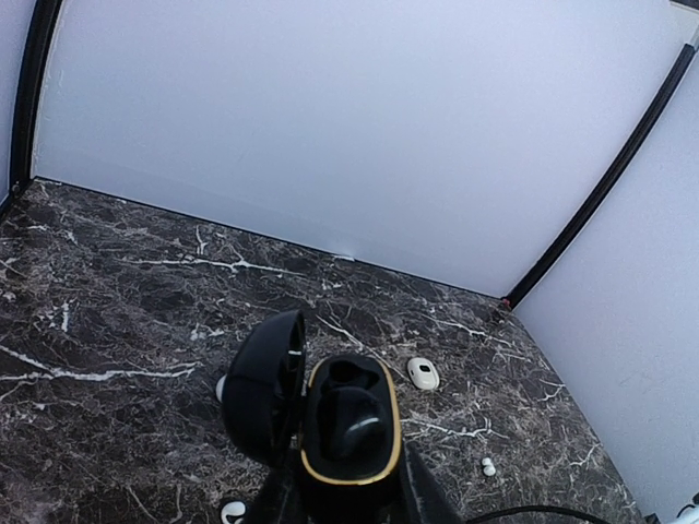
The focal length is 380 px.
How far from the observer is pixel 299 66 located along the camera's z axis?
1.600 ft

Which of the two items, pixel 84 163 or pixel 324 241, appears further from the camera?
pixel 324 241

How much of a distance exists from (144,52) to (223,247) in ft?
1.023

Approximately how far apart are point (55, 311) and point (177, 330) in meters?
0.142

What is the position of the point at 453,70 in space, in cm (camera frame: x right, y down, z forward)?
(18.9, -32.3, 55.0)

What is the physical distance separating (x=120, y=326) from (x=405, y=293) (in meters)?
0.519

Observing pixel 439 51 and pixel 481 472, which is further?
pixel 439 51

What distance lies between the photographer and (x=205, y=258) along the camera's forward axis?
1.667 feet

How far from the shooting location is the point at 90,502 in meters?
0.205

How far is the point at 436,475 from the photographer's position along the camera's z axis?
1.307ft

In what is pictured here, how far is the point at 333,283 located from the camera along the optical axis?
0.622 metres

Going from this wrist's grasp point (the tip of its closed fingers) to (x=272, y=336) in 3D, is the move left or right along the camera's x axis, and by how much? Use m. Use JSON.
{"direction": "left", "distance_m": 0.019}

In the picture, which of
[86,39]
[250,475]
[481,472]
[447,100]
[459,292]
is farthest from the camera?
[459,292]

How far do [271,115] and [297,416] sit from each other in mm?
521

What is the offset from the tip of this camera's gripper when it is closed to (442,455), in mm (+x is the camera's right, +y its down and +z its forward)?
(130, 194, 338)

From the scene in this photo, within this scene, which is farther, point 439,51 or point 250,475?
point 439,51

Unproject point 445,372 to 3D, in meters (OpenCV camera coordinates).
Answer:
(0.170, 0.177, 0.577)

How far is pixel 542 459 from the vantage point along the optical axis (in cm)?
50.9

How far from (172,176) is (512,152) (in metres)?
0.645

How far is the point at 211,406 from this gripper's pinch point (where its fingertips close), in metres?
0.292

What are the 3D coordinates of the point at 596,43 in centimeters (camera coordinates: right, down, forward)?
(53.8, -46.3, 56.2)

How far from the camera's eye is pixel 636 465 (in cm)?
58.8

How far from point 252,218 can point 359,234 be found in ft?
0.687

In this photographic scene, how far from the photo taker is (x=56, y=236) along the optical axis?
15.08 inches

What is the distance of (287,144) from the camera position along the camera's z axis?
0.565 m

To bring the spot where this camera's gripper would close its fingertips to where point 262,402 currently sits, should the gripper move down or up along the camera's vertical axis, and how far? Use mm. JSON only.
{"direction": "up", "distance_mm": 26}

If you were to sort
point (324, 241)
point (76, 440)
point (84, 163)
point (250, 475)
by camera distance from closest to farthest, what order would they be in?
1. point (76, 440)
2. point (250, 475)
3. point (84, 163)
4. point (324, 241)
